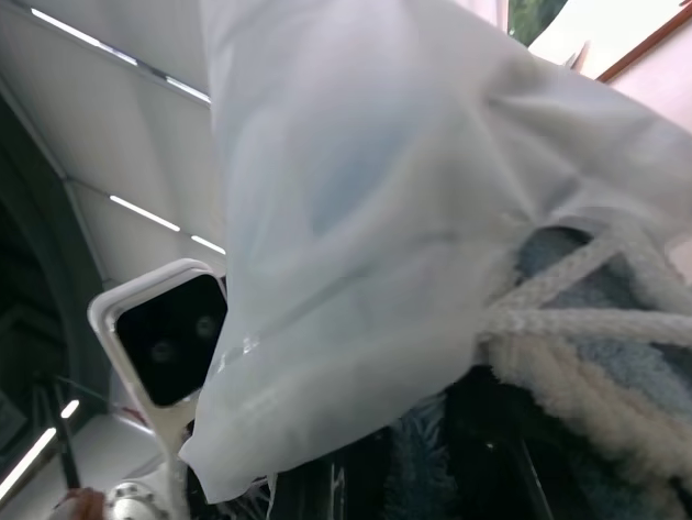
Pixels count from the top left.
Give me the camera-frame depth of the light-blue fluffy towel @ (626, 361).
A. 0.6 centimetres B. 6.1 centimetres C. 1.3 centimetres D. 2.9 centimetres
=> B. 6.1 centimetres
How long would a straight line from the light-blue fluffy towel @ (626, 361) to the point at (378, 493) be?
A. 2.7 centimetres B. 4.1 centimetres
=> B. 4.1 centimetres
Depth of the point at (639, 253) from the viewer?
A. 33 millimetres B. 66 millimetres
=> B. 66 millimetres
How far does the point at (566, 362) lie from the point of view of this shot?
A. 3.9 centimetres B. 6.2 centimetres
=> B. 6.2 centimetres
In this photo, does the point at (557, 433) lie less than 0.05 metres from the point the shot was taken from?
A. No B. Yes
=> A. No
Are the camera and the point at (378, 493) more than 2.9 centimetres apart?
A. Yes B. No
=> A. Yes
